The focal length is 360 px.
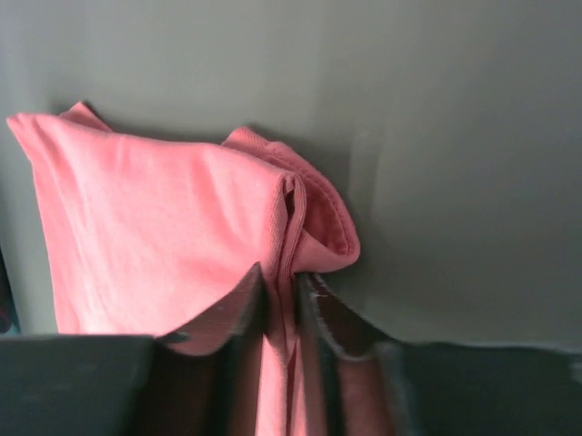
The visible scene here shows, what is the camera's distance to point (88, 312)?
25.6 centimetres

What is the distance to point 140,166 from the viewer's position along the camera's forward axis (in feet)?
0.57

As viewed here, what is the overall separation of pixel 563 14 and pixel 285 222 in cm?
9.3

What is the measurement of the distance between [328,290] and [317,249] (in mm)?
19

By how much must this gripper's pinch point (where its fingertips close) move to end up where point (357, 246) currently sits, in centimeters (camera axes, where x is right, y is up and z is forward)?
(2.8, 1.1, -1.7)

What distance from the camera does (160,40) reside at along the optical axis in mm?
174

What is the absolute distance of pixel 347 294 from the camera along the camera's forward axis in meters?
0.14

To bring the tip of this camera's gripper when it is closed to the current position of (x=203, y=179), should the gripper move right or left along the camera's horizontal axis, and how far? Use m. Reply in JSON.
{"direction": "left", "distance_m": 0.033}

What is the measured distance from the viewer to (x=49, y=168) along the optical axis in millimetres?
235

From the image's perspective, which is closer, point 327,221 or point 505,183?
point 505,183

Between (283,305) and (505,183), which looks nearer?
(505,183)

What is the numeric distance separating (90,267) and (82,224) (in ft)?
0.10

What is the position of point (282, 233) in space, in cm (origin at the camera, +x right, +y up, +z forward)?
(-0.3, -0.4, 12.5)

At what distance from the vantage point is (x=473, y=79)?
3.91 inches

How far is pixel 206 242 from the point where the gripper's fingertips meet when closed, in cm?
3.5

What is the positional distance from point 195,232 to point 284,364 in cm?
6.8

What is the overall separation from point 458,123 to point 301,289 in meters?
0.07

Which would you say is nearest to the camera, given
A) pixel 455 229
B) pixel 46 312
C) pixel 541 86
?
pixel 541 86

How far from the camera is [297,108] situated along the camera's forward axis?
0.14m

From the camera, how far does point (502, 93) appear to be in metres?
0.10

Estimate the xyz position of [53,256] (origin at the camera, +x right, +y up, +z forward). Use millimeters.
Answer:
(-182, -27, 270)

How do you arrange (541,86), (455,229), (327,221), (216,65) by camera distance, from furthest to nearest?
(216,65) > (327,221) > (455,229) > (541,86)

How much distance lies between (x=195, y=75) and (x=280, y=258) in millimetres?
98

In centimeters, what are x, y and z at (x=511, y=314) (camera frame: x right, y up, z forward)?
(6.7, -2.9, 10.8)

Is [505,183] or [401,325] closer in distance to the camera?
[505,183]

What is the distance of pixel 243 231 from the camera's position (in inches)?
5.56

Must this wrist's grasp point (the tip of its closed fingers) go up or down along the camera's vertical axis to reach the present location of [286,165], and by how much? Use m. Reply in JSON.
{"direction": "up", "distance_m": 0.041}
